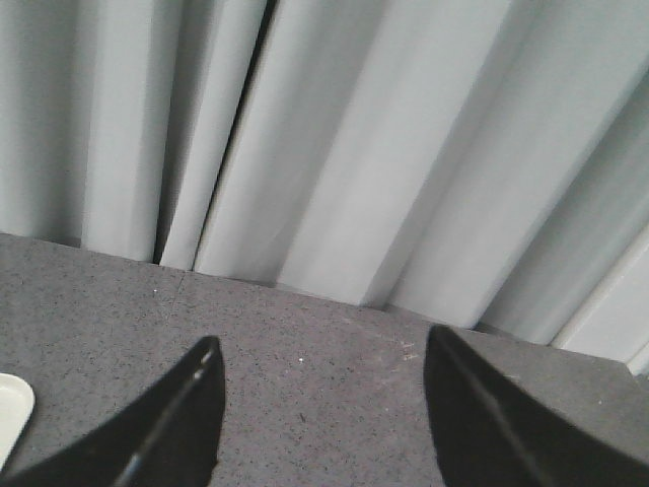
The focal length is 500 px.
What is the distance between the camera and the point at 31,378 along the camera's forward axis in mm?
479

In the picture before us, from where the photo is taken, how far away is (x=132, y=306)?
582mm

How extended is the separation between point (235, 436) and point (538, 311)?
1.537ft

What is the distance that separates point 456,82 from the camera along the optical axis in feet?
1.715

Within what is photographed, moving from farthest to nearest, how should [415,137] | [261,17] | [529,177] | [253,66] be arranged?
1. [529,177]
2. [415,137]
3. [253,66]
4. [261,17]

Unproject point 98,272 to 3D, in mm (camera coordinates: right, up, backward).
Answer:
(-270, -49, -609)

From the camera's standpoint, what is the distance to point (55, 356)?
1.655ft

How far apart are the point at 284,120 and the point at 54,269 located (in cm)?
32.4

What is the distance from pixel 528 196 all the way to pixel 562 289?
0.554 ft

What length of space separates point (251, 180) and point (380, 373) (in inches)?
11.04

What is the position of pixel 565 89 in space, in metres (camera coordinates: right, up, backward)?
(0.264, 0.154, -0.546)

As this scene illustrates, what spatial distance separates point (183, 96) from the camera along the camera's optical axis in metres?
0.538

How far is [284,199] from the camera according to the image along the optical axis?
629 mm

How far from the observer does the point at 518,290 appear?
72.6 cm

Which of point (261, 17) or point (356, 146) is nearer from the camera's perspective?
point (261, 17)

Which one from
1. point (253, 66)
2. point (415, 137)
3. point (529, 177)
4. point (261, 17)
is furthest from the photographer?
point (529, 177)

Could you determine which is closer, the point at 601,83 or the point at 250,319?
the point at 601,83

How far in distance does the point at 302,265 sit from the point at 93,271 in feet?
0.868

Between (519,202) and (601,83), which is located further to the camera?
(519,202)

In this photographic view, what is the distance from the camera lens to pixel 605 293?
677mm

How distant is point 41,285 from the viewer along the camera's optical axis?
0.568 metres

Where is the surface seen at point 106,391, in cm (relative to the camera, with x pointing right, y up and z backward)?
(-20.9, -15.5, -49.0)

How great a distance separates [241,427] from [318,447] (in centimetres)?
8.1
